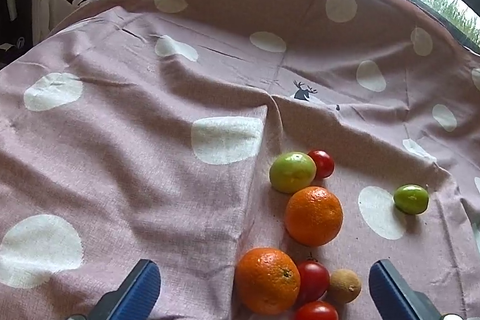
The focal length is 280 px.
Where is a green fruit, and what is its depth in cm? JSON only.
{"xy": [294, 170], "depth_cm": 23.8}
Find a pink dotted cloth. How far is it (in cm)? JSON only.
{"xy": [134, 134], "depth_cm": 22.9}
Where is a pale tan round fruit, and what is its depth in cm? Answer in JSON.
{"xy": [345, 285], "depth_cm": 19.1}
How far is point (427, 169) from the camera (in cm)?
33.7
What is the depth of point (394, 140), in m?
0.392
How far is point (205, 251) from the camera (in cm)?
16.9
